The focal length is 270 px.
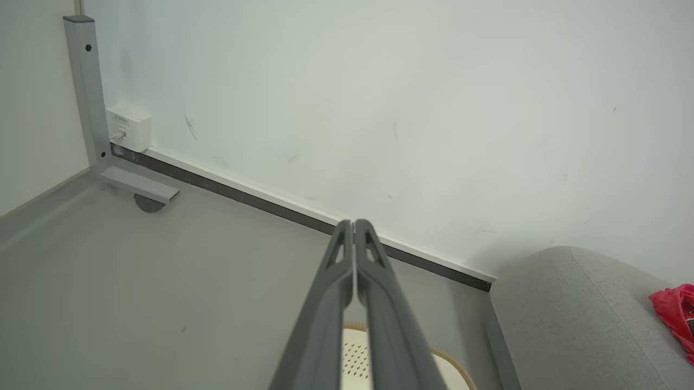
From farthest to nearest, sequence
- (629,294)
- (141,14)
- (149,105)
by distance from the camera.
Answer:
(149,105), (141,14), (629,294)

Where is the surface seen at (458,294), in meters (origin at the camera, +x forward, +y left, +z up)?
(0.809, -0.347, -0.274)

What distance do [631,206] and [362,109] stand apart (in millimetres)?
731

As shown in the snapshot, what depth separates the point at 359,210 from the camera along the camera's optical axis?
746 millimetres

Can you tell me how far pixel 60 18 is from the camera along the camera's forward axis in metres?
0.39

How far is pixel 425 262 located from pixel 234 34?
77.1cm

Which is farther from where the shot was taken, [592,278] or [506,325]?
[506,325]

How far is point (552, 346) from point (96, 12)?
116.0 centimetres

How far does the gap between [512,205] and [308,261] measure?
556 mm

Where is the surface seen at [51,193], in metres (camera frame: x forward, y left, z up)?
(0.506, 0.600, 0.027)

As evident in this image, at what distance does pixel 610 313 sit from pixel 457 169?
39.8 centimetres

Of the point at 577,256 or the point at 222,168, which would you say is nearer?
the point at 577,256

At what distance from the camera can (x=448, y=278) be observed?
0.85 m

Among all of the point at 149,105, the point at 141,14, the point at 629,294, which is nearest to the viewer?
the point at 629,294

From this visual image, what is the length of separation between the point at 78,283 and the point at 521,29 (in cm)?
95.2

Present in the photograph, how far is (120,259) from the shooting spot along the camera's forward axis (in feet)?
1.73

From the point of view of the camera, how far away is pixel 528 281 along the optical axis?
59.4 centimetres

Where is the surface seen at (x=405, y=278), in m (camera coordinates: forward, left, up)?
(0.784, -0.178, -0.213)

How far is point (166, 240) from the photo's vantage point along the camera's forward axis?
596 mm

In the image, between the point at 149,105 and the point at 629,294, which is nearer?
the point at 629,294

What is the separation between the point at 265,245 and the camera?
691 millimetres

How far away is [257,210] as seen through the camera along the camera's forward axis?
0.77m

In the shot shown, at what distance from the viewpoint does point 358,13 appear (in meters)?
0.49
